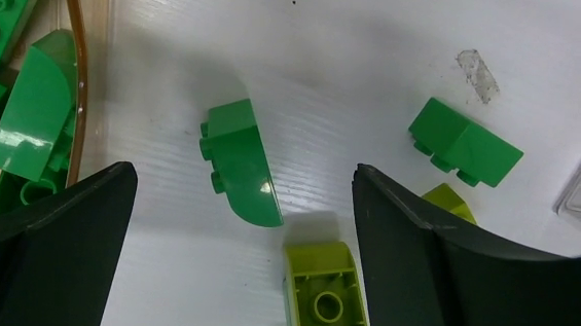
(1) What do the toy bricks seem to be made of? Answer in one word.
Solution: Plastic
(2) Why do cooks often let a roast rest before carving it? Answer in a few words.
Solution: To keep it juicy
(3) fingertips—the curved dark green lego at (240, 161) distance? Give it in metres. Use a full sentence.
Solution: The gap from the gripper tips to the curved dark green lego at (240, 161) is around 0.007 m.
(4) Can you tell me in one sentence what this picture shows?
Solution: Two dark gripper fingers reach over a pale surface with green and lime toy building bricks on it, next to a container holding more green bricks.
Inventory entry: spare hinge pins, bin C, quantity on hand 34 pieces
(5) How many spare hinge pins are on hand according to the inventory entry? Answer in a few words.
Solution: 34 pieces
(6) Tell me the gap between the fingertips and the light tan container at (79, 53). Give it in metres. Use a full sentence.
Solution: Measured from the fingertips, the light tan container at (79, 53) is 0.067 m away.
(7) Estimate the straight-line distance from the gripper tips to the upturned lime lego at (326, 295). Give it in metres. Use a full sentence.
Solution: The upturned lime lego at (326, 295) is located 0.081 m from the end effector's fingertips.
